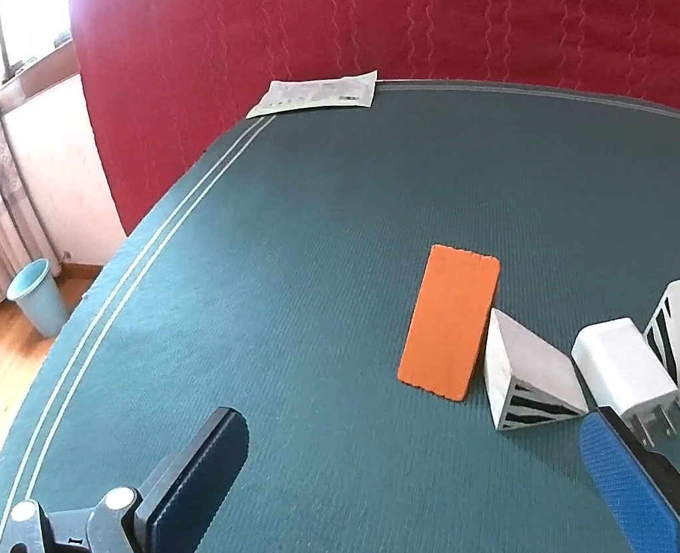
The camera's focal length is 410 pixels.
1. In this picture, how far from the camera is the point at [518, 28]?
0.404 m
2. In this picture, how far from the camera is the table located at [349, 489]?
0.133 m
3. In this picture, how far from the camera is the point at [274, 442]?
0.153 m
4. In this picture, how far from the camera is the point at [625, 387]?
0.115 m
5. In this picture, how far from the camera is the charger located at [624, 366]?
0.122 m
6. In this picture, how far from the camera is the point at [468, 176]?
0.278 m
